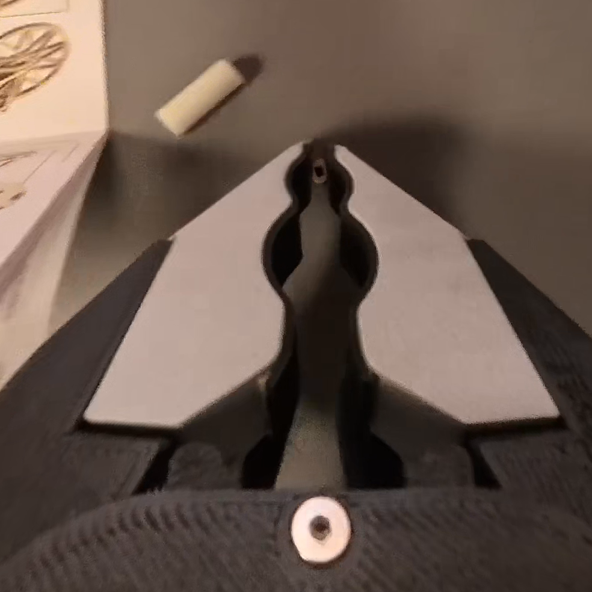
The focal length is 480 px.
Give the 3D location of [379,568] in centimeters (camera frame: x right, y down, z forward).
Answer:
(0.9, 2.5, 5.3)

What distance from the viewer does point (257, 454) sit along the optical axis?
15.1 centimetres

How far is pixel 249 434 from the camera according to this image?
2.98 inches

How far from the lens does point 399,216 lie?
3.95 inches

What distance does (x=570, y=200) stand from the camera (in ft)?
0.478

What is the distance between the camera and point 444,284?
8.6cm

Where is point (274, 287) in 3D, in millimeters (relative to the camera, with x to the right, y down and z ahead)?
(-3, -3, 87)

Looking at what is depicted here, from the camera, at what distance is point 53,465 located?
0.067 metres

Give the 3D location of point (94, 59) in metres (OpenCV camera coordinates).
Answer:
(-0.065, -0.078, 0.150)

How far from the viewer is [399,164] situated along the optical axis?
148mm

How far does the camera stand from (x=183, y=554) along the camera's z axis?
5.5 cm

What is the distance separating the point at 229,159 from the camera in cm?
15.0
